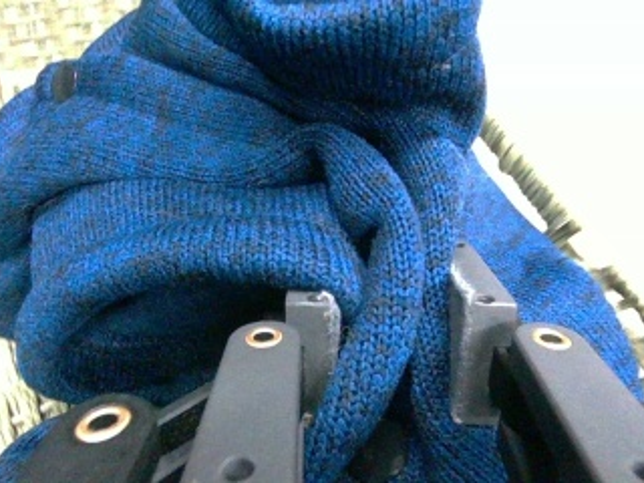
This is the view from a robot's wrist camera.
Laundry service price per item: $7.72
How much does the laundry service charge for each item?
The laundry service charges $7.72 per item.
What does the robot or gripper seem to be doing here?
It seems to be gripping or handling a piece of knitted fabric.
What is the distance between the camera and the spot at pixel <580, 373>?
about 6.2 centimeters
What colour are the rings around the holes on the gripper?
The rings are a coppery gold colour.
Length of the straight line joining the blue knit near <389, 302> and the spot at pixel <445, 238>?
about 2.0 centimeters
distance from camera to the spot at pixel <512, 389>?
about 7.0 centimeters
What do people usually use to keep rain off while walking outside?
An umbrella
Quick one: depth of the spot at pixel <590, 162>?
about 32.8 centimeters
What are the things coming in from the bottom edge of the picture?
Gripper fingers
